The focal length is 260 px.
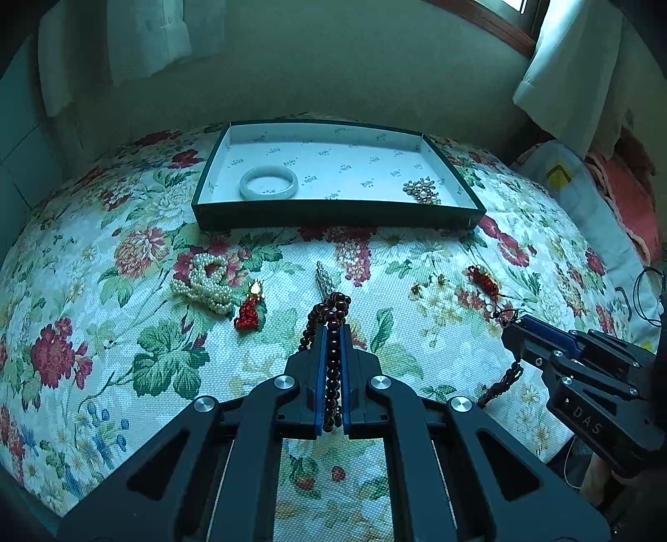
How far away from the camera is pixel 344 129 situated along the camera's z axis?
0.374 m

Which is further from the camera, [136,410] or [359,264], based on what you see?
[359,264]

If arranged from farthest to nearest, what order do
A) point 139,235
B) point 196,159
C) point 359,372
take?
point 196,159, point 139,235, point 359,372

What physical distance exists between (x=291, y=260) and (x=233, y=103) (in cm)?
47.1

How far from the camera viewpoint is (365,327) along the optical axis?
203 mm

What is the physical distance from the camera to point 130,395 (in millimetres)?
134

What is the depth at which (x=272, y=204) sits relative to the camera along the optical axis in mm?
226

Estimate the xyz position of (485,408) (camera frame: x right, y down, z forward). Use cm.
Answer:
(12.9, 11.8, 16.6)

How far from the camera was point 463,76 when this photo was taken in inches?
18.63

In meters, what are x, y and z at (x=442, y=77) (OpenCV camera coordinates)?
(0.280, -0.493, 0.480)

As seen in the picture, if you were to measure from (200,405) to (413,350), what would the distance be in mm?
172

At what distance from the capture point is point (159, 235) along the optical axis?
226 mm

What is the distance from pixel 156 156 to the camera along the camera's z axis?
1.160 feet

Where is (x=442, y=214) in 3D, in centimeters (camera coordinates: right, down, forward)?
(12.4, -6.3, 26.9)

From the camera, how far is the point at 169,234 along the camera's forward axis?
0.229 m

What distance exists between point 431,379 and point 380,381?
0.131 m

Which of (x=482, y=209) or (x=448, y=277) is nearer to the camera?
(x=448, y=277)

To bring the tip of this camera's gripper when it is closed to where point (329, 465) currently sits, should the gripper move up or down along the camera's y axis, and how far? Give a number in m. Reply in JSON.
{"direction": "down", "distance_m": 0.097}

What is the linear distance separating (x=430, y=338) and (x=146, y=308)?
0.248 metres

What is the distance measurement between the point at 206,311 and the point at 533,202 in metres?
0.593

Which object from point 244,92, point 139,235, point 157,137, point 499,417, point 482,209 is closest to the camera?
point 499,417

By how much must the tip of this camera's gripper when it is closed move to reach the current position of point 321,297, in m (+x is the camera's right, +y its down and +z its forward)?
(-0.010, -0.012, 0.080)

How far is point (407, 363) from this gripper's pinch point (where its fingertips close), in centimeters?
9.1

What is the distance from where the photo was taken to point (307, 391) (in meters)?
0.077

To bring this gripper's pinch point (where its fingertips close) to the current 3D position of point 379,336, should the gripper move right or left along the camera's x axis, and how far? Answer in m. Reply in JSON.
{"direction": "right", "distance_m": 0.037}

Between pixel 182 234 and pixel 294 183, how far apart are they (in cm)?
13.7

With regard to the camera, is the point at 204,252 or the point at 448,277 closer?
the point at 204,252
